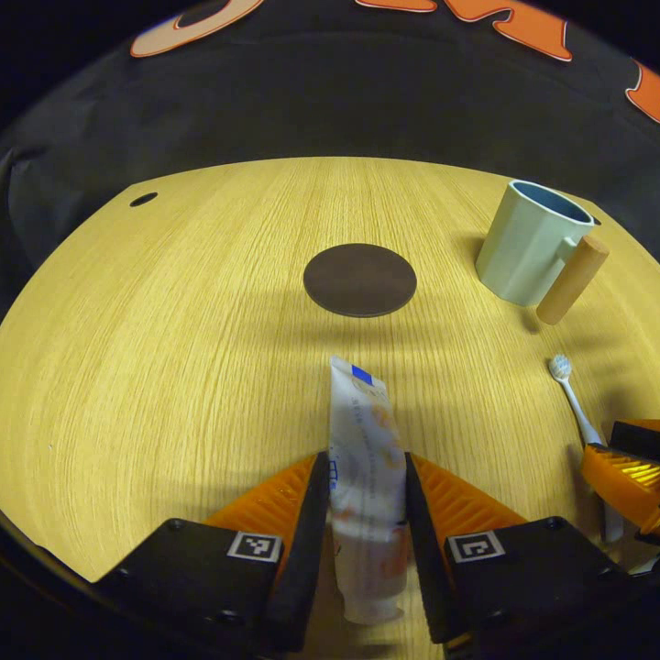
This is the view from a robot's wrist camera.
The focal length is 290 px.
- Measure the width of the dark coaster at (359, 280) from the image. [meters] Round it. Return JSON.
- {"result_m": 0.09}
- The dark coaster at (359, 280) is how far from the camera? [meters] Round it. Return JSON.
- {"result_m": 0.21}
